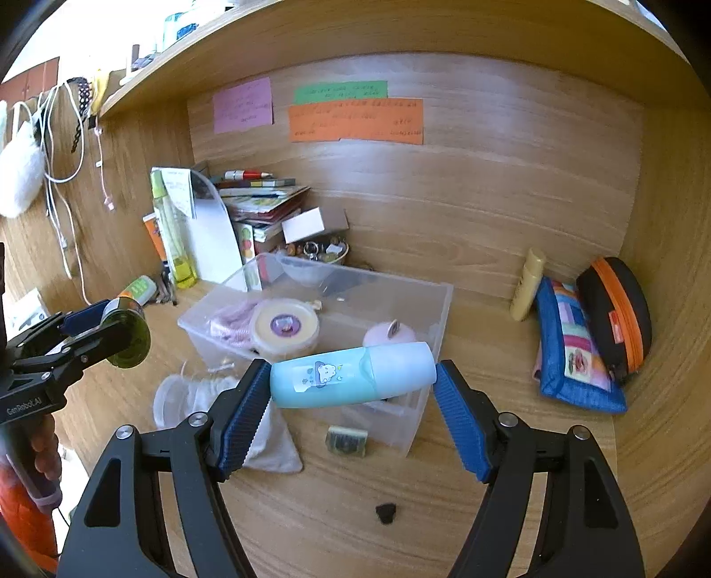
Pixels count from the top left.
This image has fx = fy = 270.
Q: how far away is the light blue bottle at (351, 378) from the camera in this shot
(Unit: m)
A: About 0.105 m.
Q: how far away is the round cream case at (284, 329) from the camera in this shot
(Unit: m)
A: About 0.248 m.
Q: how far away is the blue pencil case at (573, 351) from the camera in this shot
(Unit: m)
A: About 0.206 m.
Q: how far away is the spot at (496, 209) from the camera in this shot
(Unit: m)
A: About 0.318 m.
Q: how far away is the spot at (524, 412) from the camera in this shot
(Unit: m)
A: About 0.227 m.
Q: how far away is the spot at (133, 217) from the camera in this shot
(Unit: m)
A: About 0.379 m.
